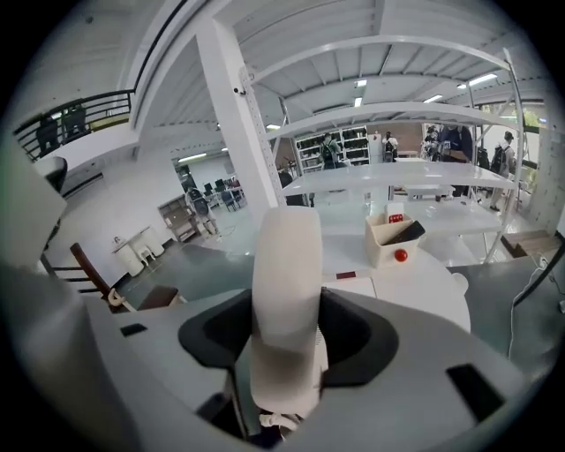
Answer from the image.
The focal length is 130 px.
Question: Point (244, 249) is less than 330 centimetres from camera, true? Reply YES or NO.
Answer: YES.

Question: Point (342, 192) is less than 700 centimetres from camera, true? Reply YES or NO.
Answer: YES.

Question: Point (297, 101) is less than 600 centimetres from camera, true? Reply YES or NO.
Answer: YES.

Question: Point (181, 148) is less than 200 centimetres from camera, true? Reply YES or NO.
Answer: NO.

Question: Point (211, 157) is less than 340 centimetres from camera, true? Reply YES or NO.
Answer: NO.

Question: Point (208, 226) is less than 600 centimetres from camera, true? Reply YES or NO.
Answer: YES.

